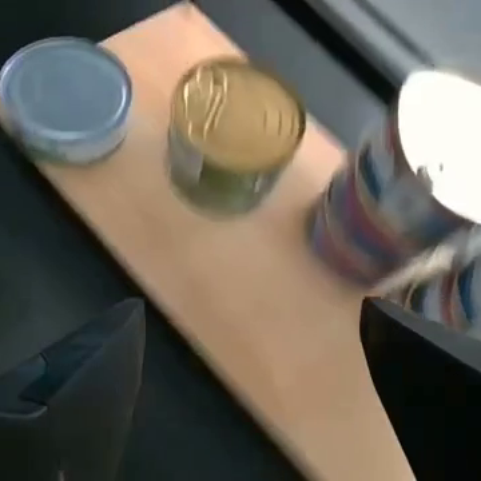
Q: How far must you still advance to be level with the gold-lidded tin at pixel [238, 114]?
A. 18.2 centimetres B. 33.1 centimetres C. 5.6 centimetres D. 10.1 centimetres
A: A.
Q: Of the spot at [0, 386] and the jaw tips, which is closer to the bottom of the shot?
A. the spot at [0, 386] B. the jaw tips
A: A.
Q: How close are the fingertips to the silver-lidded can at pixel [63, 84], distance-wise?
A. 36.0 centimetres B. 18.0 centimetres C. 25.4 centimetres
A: C.
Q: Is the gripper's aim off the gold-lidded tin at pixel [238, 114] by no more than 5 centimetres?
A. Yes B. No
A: A.
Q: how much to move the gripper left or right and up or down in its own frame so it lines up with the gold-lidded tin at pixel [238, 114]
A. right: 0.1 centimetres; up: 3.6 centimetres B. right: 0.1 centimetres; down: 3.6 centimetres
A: A.
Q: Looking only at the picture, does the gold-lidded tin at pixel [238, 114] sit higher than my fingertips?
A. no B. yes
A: B.
